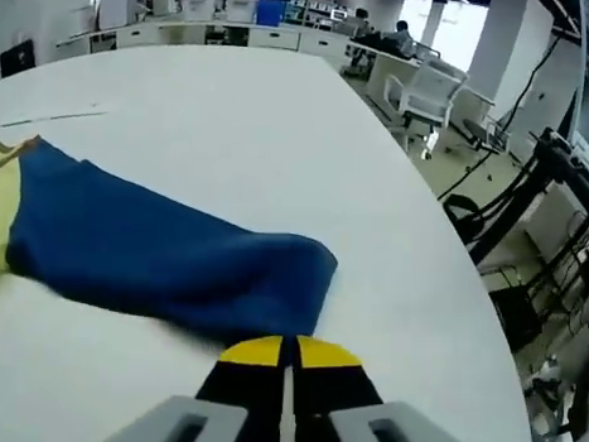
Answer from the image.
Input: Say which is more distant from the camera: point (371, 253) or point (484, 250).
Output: point (484, 250)
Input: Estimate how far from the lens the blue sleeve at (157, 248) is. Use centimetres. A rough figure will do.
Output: 16
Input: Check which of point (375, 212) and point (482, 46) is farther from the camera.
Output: point (482, 46)
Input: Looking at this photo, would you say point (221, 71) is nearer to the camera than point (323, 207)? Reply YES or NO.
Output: NO
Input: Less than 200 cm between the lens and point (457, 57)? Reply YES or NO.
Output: NO
